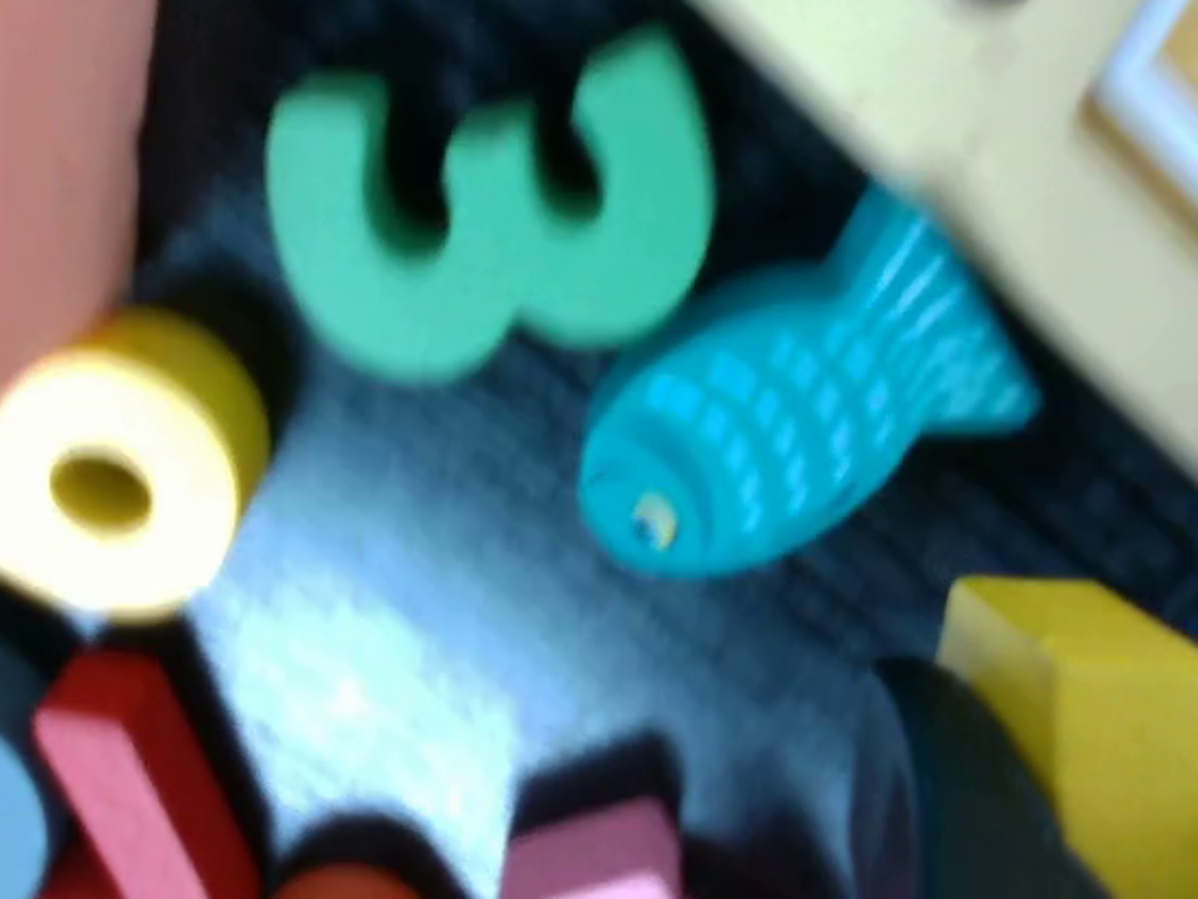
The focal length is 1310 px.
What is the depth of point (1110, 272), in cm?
10.5
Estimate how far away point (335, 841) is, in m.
0.149
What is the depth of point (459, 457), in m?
0.126
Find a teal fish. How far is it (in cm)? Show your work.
Location: (771, 409)
Edge pixels: (584, 517), (977, 290)
Apparent size = sqrt((977 - 584)^2 + (517 - 290)^2) = 454 px
Physical size: about 3.7 cm
Distance from the camera = focal length * physical size / apparent size = 1310 * 3.7 / 454 = 10.7 cm
